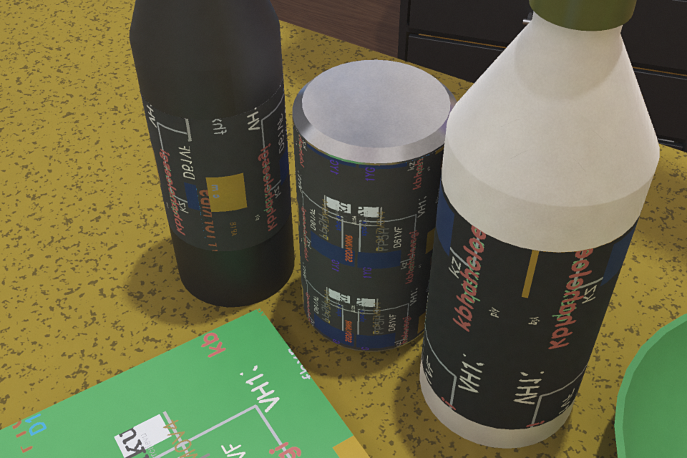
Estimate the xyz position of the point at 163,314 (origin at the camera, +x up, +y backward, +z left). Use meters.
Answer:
(-0.042, -0.400, 0.088)

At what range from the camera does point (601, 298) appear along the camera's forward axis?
291mm

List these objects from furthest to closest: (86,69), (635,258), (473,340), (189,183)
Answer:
(86,69), (635,258), (189,183), (473,340)

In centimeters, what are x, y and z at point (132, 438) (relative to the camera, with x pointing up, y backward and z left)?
(-8.7, -34.1, 8.8)

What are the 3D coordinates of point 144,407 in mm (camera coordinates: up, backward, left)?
(-77, -352, 86)

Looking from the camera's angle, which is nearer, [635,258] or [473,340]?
[473,340]

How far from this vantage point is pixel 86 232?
1.445 feet

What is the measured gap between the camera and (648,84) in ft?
5.185

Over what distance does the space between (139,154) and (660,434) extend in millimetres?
321

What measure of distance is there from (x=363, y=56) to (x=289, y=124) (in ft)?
0.297

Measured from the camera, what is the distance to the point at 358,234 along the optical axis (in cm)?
32.5

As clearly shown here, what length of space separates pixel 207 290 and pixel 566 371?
0.175 meters

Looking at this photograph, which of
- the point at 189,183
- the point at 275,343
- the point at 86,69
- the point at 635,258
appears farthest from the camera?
the point at 86,69

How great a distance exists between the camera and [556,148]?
0.801 ft

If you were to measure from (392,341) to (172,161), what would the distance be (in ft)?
0.421

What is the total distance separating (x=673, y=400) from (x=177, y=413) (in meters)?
0.211

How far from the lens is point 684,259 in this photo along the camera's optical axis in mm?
426

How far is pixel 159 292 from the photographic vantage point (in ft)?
1.347

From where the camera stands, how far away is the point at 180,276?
41.2 centimetres

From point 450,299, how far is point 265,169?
4.02 inches

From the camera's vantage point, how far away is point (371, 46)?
2.204 meters
